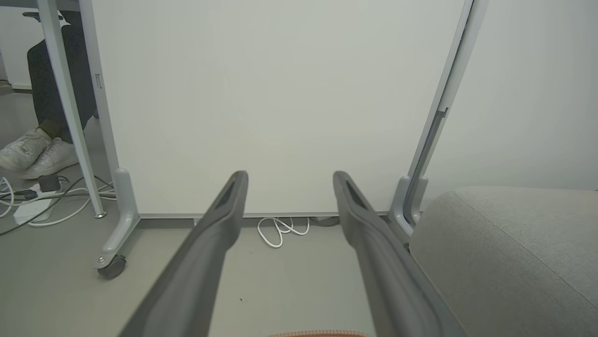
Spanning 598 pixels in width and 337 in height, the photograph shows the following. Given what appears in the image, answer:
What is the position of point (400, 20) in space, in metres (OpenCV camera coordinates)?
(0.281, -0.388, 0.618)

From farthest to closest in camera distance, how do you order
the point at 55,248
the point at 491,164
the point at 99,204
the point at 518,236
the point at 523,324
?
the point at 491,164 > the point at 99,204 > the point at 55,248 > the point at 518,236 > the point at 523,324

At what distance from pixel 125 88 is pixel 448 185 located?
1.140 m

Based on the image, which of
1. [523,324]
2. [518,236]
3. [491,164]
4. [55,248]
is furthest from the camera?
[491,164]

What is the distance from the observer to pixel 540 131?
2.800 feet

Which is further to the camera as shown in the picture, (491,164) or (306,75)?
(491,164)

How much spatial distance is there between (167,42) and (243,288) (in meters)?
0.674

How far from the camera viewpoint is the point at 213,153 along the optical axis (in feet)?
2.272

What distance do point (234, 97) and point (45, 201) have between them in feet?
2.851

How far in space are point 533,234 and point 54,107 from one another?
1.775 meters

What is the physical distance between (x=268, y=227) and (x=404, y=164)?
55.2 centimetres

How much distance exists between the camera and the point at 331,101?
2.241 ft

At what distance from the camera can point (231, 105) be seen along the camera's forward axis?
0.640m

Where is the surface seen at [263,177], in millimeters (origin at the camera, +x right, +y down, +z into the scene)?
(-116, 53, 755)

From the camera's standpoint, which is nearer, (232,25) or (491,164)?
(232,25)

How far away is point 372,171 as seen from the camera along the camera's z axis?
0.815m

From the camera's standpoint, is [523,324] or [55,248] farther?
[55,248]

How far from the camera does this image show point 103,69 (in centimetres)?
55.2

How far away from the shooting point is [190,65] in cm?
58.3

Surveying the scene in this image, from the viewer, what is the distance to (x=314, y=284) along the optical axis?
663 millimetres

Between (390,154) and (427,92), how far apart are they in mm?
227

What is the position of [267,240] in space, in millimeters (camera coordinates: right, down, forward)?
(-110, 279, 800)

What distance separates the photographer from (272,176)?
0.759 m
